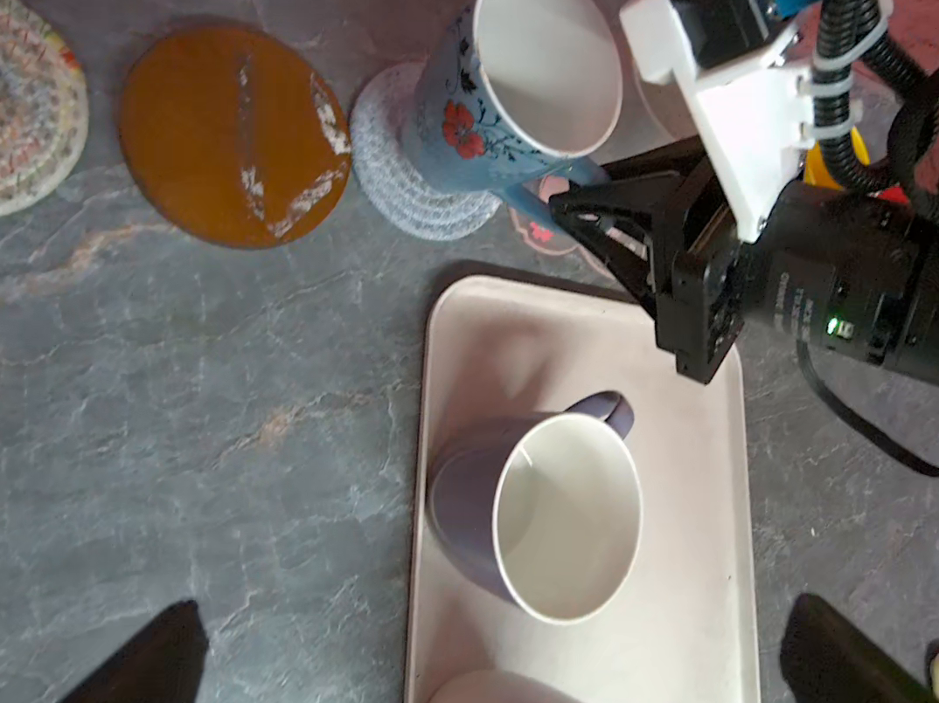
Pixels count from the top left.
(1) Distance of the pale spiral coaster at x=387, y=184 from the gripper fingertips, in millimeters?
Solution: 277 millimetres.
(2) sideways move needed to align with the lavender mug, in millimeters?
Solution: My estimate is 10 millimetres left.
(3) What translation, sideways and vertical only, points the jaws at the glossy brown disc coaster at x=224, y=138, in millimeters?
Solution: Just 134 millimetres left and 21 millimetres up.
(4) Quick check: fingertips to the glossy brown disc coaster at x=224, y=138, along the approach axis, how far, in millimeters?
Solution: Still 233 millimetres.
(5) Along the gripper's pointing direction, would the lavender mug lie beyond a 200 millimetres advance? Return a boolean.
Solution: False
